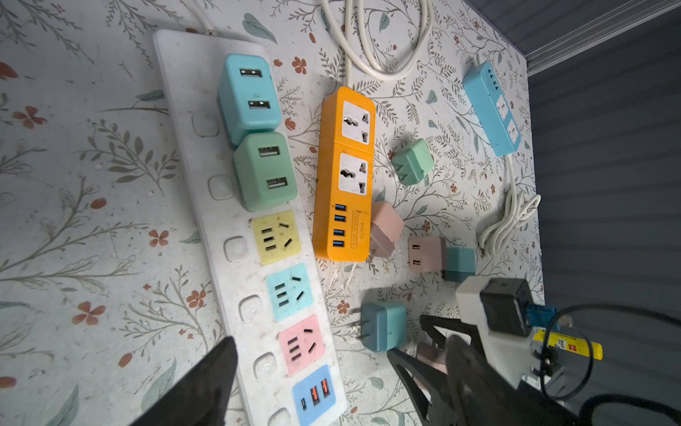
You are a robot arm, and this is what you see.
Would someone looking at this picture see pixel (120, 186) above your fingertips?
yes
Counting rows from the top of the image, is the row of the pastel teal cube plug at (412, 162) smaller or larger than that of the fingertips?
smaller
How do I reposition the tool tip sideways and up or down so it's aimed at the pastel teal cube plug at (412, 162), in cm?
right by 8.8 centimeters, up by 0.8 centimeters
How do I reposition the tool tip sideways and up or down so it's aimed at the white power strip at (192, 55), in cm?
left by 10.1 centimeters, up by 10.4 centimeters
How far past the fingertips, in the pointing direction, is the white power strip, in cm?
around 13.0 centimeters
